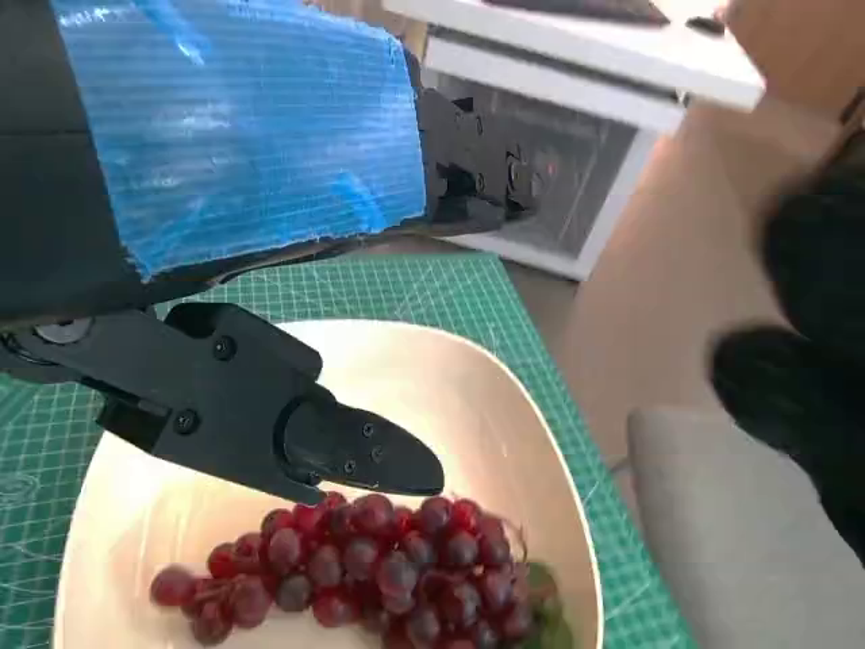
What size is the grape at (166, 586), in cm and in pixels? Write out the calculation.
Real size ≈ 2.0 cm
Edges: (150, 586), (195, 586)
Size in the image = 195 - 150 = 45 px
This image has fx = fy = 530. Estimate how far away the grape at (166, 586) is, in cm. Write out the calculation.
Depth = focal length · real size / size in the image = 530 · 2.0 / 45 = 23.6 cm
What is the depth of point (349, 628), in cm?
25.0
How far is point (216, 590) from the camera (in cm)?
24.5
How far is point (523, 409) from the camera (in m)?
0.318
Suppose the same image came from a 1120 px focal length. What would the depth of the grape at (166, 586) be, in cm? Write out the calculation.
Depth = focal length · real size / size in the image = 1120 · 2.0 / 45 = 49.8 cm
